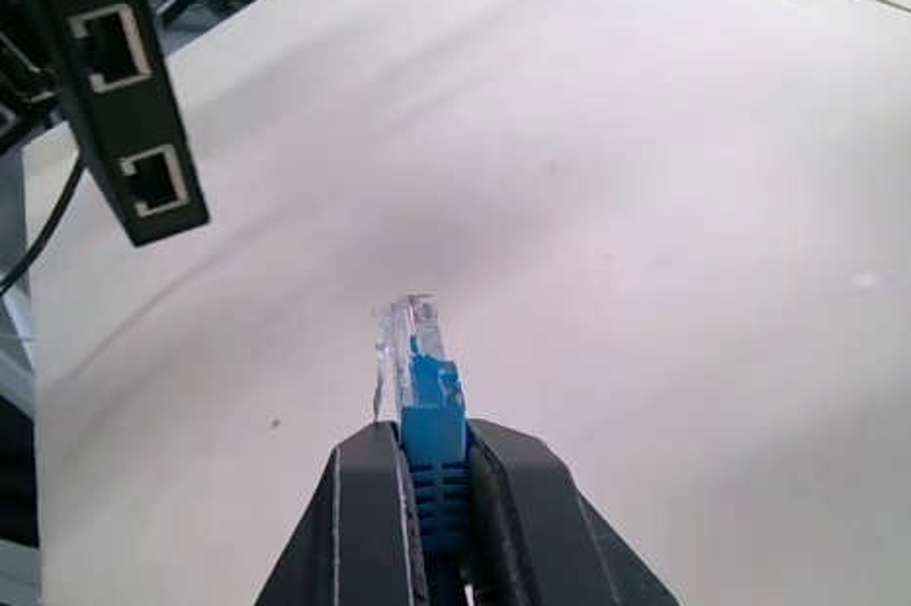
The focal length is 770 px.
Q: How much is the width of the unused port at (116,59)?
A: About 1.1 centimetres across.
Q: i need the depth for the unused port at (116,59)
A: Approximately 14.2 centimetres.
